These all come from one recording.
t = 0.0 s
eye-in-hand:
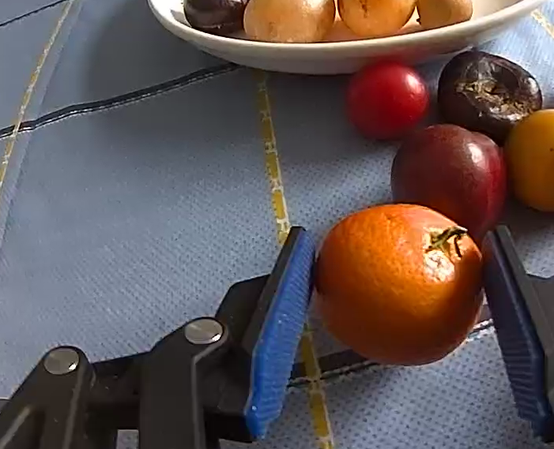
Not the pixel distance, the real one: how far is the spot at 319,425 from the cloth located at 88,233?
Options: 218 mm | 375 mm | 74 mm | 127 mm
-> 127 mm
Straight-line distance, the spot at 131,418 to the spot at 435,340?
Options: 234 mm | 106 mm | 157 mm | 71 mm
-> 71 mm
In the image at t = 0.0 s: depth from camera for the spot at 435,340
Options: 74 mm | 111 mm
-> 111 mm
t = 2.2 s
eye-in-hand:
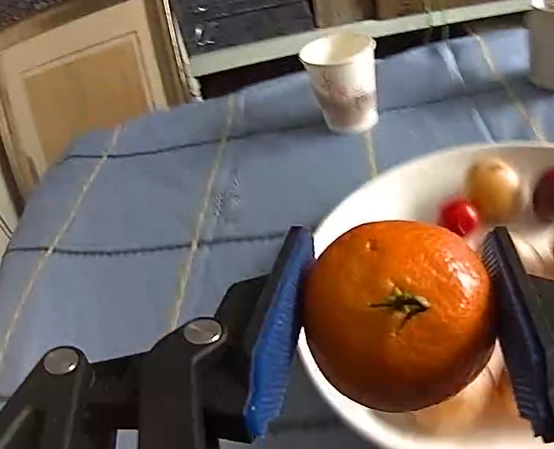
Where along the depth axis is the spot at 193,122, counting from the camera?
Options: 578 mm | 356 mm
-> 578 mm
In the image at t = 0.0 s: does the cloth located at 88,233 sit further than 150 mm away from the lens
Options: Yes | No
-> Yes
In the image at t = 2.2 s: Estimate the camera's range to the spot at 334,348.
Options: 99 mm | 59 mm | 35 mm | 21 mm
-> 99 mm
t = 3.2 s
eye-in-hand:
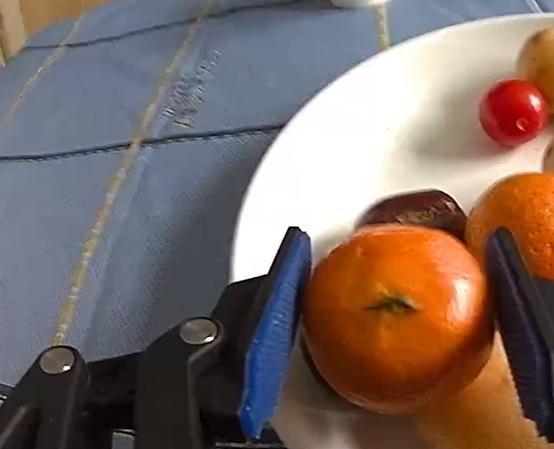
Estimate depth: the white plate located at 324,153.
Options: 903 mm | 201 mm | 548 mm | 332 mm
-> 201 mm
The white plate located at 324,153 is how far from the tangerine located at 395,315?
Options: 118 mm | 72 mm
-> 118 mm
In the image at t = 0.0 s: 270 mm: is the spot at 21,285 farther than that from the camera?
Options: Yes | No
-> No
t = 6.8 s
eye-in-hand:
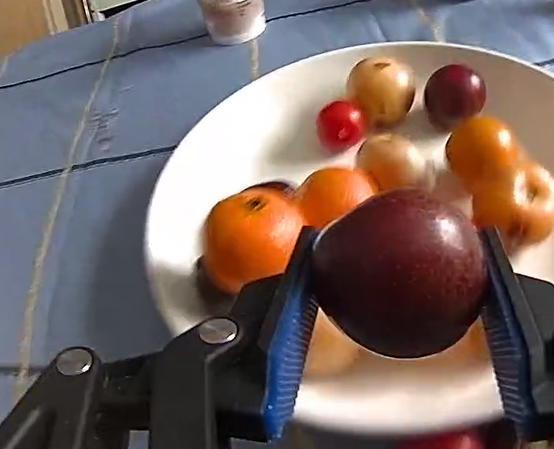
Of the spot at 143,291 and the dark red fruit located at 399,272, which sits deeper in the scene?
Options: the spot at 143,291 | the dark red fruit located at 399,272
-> the spot at 143,291
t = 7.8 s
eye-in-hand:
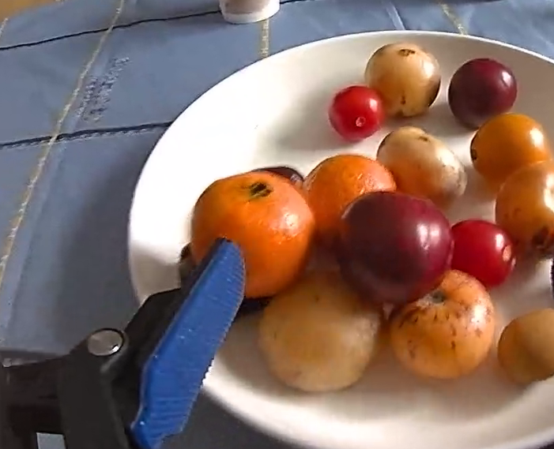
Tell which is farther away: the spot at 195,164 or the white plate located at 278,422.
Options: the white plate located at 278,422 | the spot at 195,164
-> the spot at 195,164
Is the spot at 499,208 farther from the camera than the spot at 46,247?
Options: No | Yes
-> No
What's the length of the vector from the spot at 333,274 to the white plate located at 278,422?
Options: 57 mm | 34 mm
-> 57 mm
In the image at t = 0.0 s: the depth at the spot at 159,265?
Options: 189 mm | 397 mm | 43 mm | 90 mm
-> 189 mm
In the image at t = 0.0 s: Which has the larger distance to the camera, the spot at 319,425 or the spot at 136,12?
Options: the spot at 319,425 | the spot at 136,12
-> the spot at 136,12
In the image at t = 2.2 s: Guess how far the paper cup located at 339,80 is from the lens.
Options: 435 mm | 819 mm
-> 435 mm
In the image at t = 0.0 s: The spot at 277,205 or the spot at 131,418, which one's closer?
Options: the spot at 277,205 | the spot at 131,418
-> the spot at 131,418
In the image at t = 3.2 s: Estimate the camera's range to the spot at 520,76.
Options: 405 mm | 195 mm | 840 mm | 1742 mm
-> 195 mm
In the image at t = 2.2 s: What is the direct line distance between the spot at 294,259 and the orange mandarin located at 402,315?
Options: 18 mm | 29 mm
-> 29 mm
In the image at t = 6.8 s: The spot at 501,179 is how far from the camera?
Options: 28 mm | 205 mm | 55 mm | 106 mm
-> 205 mm
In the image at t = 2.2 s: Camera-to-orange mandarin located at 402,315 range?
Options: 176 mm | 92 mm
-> 92 mm
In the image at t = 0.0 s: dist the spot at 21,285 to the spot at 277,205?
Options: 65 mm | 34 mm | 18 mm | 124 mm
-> 124 mm
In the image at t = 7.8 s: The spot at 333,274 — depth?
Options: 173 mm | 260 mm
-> 173 mm
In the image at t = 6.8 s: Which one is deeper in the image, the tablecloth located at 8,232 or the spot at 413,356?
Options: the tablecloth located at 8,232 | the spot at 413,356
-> the tablecloth located at 8,232
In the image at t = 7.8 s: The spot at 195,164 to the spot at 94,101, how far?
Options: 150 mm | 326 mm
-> 150 mm
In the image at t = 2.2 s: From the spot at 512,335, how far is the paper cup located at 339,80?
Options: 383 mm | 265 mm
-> 383 mm
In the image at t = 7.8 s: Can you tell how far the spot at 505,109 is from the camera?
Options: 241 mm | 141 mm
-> 241 mm
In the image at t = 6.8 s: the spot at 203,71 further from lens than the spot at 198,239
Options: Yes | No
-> Yes
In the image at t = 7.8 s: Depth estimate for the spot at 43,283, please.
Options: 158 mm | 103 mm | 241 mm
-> 241 mm
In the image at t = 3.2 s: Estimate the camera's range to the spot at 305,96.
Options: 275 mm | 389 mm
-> 275 mm
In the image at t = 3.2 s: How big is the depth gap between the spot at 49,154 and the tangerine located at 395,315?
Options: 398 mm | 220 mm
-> 220 mm
